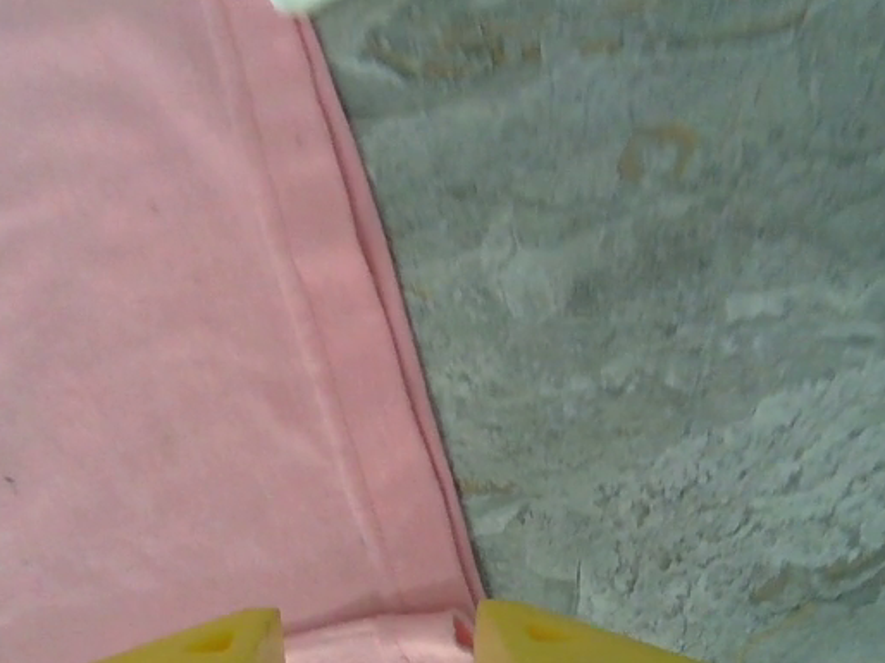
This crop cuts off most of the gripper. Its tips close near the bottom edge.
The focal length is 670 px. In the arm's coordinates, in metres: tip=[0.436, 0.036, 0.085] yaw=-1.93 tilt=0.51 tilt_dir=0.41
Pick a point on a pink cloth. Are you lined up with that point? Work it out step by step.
Pink cloth: pixel (126, 414)
Spot straight below the gripper: (484, 509)
Error right in the picture ≈ -0.100 m
Error up in the picture ≈ 0.019 m
Picture right, in the arm's axes = (cos(yaw), sin(yaw)) = (cos(-1.93), sin(-1.93)) = (-0.352, -0.936)
Picture up, in the arm's axes = (-sin(yaw), cos(yaw)) = (0.936, -0.352)
Move = error right · picture right + error up · picture up = -0.100 · (-0.352, -0.936) + 0.019 · (0.936, -0.352) = (0.053, 0.087) m
Goal = tip + move = (0.436, 0.036) + (0.053, 0.087) = (0.489, 0.123) m
Length of the move = √(0.053² + 0.087²) = 0.102 m
Lined up (within 0.02 m)? 0.102 ≥ 0.02, so no
